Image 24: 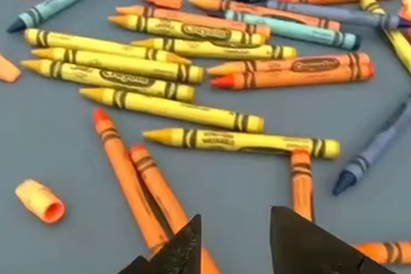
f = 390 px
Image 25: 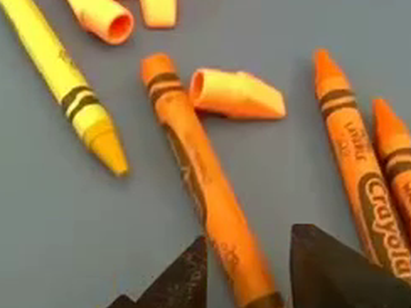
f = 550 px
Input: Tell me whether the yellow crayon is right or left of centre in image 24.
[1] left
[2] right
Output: 1
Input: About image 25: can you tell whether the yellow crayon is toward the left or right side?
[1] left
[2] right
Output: 1
